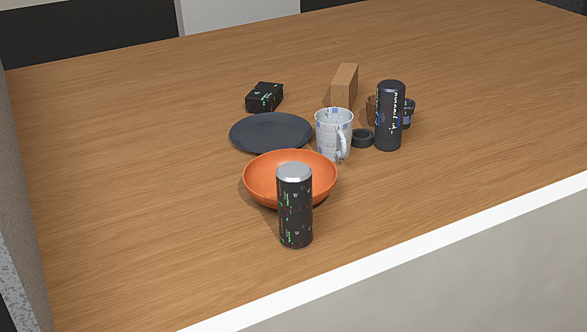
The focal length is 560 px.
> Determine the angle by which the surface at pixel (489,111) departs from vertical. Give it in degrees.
90 degrees
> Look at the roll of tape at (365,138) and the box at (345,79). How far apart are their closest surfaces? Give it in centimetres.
8.0 cm
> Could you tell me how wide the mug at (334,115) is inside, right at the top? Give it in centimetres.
7.0 cm
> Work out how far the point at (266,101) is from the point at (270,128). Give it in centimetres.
7.2 cm
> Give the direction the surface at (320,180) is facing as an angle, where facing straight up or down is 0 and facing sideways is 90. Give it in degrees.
36 degrees
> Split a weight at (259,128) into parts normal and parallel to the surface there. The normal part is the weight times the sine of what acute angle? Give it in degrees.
90 degrees
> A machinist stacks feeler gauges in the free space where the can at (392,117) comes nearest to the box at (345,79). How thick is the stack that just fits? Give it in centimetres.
11.1 cm
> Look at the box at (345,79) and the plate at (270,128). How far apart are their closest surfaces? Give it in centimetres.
6.5 cm
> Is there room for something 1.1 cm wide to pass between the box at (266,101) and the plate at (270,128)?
No
